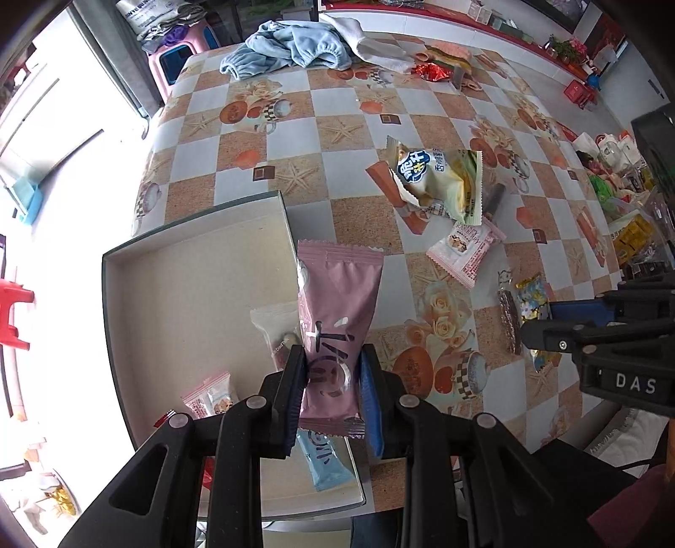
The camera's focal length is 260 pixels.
The camera sees the pink-white packet near (464, 253) at a depth of 226 mm.
Straight-line distance, the open cardboard box near (190, 270) to the pink snack packet near (338, 312): 186 mm.
Of the pink snack packet near (338, 312) and the yellow chip bag near (439, 181), the one sitting further away is the yellow chip bag.
The scene depth at the open cardboard box near (190, 270) is 230 mm.
